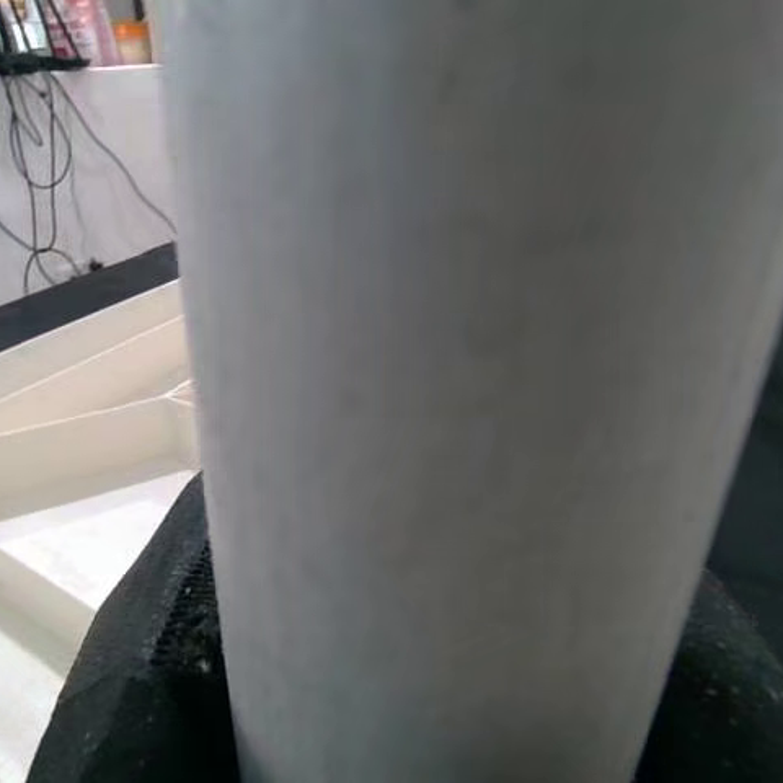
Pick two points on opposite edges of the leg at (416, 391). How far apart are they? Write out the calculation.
True size: about 4.5 cm
Edge pixels: (196, 391), (759, 391)
Apparent size = 759 - 196 = 563 px
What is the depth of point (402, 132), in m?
0.039
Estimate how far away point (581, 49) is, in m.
0.037
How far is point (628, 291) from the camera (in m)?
0.042
